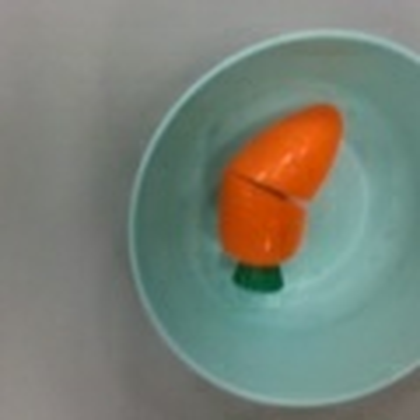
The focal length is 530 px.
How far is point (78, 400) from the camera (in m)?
0.241
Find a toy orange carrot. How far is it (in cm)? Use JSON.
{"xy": [260, 222], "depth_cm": 19.6}
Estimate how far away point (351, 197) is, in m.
0.231
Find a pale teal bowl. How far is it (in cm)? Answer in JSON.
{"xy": [344, 327], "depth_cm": 22.2}
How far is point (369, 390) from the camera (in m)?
0.195
